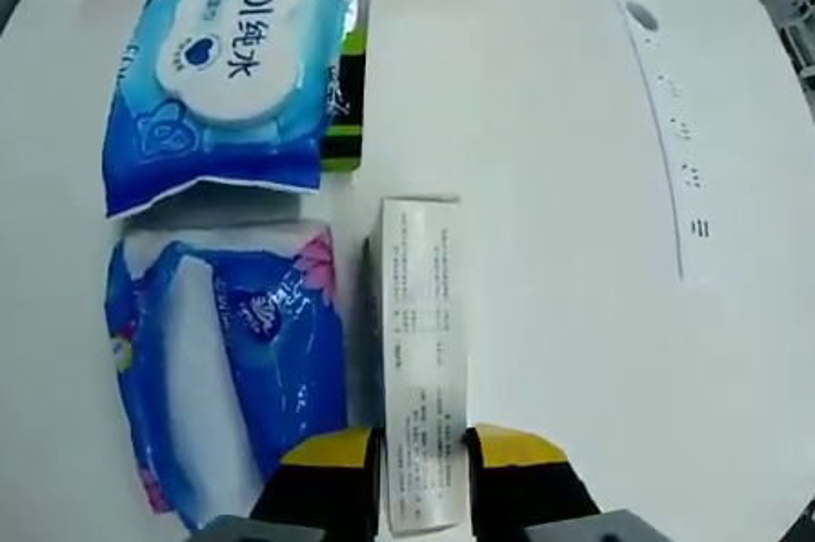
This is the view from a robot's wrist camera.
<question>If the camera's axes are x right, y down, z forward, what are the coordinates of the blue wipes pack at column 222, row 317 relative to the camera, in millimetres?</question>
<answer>(-64, 18, 110)</answer>
